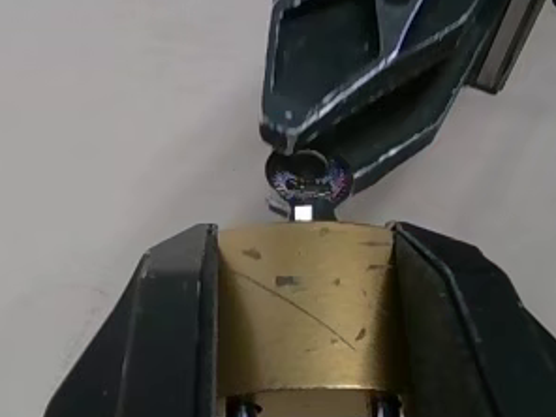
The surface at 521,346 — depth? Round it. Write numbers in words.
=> seven centimetres
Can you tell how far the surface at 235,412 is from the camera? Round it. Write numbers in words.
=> nine centimetres
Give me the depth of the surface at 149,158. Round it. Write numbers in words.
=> twenty-five centimetres
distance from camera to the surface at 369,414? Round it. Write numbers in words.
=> nine centimetres
